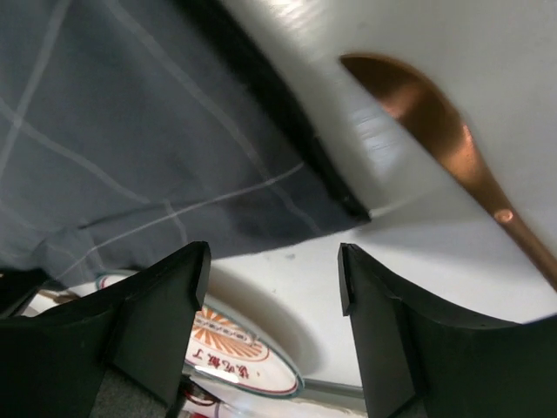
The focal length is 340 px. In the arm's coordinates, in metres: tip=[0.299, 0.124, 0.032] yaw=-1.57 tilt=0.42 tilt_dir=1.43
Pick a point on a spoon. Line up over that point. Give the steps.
Spoon: at (409, 96)
Spot straight below the gripper: (288, 223)
Error right in the image ≈ 0.037 m
Error up in the image ≈ 0.070 m
Image right, in the arm's axes = (cos(yaw), sin(yaw)) = (cos(-1.57), sin(-1.57)) = (0.001, -1.000)
Image up, in the arm's axes = (-sin(yaw), cos(yaw)) = (1.000, 0.001)
Move = error right × image right + error up × image up = 0.037 × (0.001, -1.000) + 0.070 × (1.000, 0.001) = (0.070, -0.037) m
Goal = tip + move = (0.299, 0.124) + (0.070, -0.037) = (0.369, 0.087) m
Distance to move = √(0.070² + (-0.037)²) = 0.079 m
Already lined up (within 0.02 m)? 0.079 ≥ 0.02, so no
